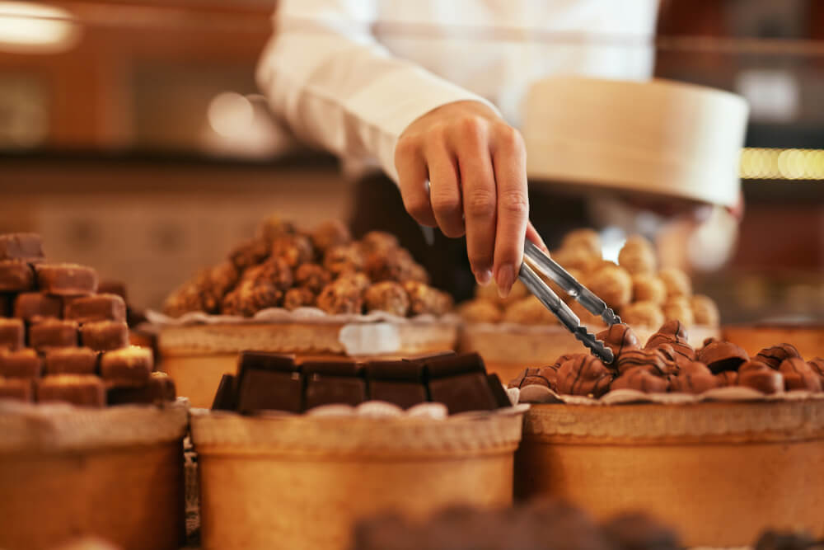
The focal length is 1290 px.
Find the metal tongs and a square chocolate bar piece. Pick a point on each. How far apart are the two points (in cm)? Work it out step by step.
Metal tongs: at (573, 291), depth ≈ 86.2 cm
Square chocolate bar piece: at (72, 390), depth ≈ 72.3 cm
Offset in the image plane ≈ 30.2 cm
Depth offset = 86.2 - 72.3 = 13.9 cm
Total distance = √(offset in the image plane² + depth offset²) = √(30.2² + 13.9²) = 33.2 cm
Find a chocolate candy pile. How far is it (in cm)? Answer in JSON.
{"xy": [358, 383], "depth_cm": 75.6}
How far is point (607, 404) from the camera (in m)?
0.770
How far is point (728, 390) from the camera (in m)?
0.758
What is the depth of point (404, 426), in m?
0.717
